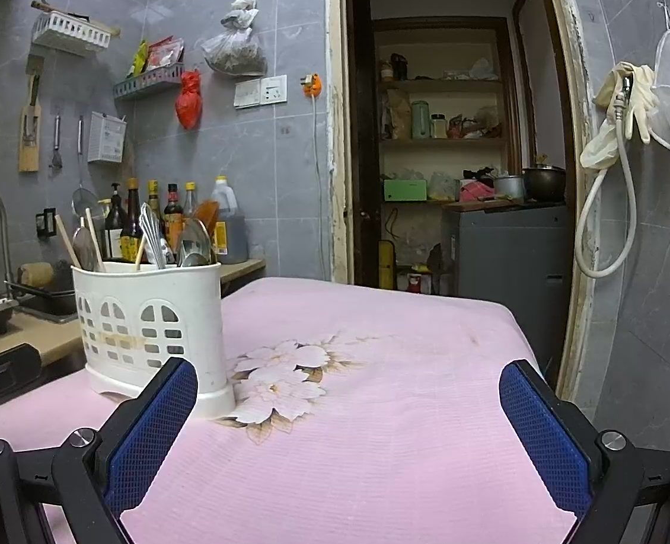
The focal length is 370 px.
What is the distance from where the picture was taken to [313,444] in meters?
0.26

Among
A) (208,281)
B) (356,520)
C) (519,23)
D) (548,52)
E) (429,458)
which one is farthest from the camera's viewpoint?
(519,23)

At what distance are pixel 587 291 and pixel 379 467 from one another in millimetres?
922

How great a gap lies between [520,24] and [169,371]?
2.33 m

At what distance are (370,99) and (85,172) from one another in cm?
142.1

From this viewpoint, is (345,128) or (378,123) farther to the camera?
(378,123)

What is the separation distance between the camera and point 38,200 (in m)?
0.76

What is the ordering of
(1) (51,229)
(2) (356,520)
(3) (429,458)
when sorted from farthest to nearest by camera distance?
(1) (51,229), (3) (429,458), (2) (356,520)

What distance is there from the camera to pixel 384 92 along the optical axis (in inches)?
80.94

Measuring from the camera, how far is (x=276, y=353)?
41.4cm

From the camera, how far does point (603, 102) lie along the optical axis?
0.68 meters

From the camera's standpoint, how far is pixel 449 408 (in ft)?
0.93

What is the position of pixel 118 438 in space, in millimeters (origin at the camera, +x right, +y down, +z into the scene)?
(-51, 40, 68)

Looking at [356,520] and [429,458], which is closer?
[356,520]

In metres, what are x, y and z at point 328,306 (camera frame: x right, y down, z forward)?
(-0.011, 0.053, 0.568)

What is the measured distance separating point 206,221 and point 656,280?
1190 mm

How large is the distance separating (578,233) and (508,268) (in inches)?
20.39

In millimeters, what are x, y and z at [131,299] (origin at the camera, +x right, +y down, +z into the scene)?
(-169, 24, 269)

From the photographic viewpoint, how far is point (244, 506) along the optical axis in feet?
0.61

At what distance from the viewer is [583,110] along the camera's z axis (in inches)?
30.04

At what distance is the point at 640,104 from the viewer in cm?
50.4

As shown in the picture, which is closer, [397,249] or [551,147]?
[551,147]

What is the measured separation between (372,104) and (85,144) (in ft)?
4.63
